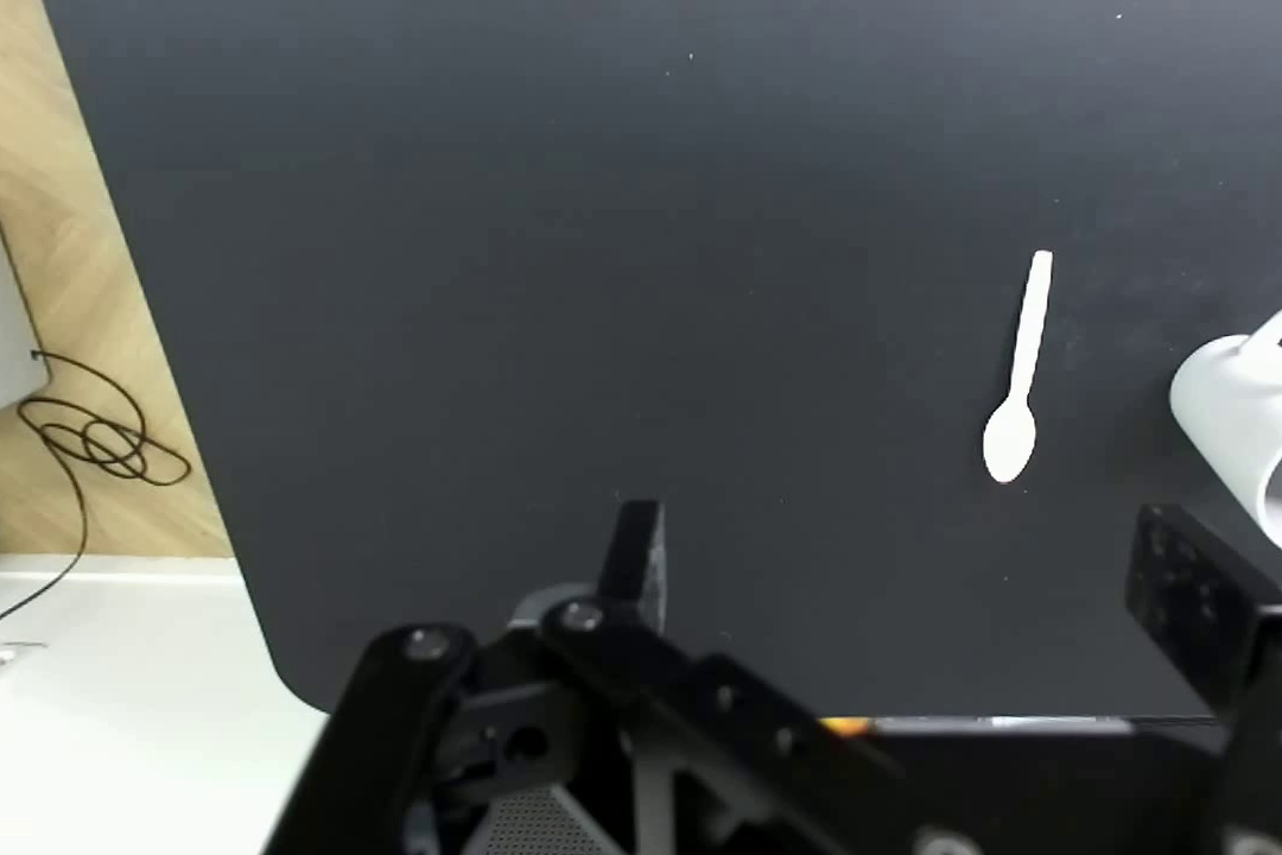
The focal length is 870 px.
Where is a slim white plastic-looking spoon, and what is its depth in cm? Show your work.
Pixel: (1011, 423)
Edge pixels: (1001, 482), (1040, 250)
Apparent size = √((1040 − 1001)² + (482 − 250)²) = 235 px
Actual size ≈ 15.0 cm
Distance = focal length × actual size / apparent size = 870 × 15.0 / 235 = 55.5 cm
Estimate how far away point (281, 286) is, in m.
0.538
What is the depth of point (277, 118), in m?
0.493
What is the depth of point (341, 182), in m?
0.508
